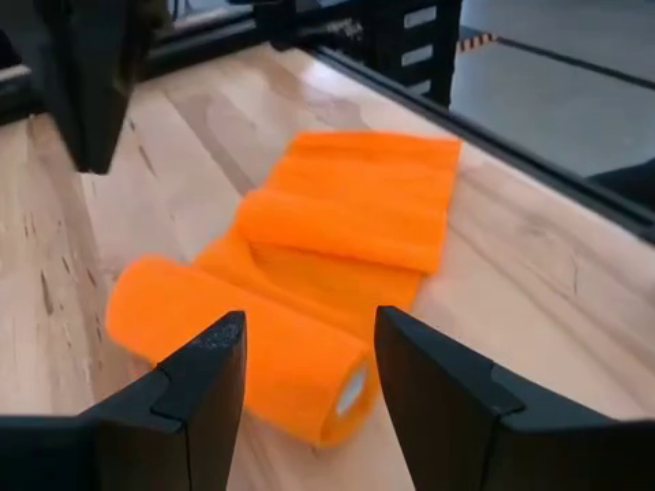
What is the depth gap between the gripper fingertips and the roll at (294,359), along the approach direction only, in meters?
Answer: Something like 0.024 m.
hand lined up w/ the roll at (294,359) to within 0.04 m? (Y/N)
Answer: Y
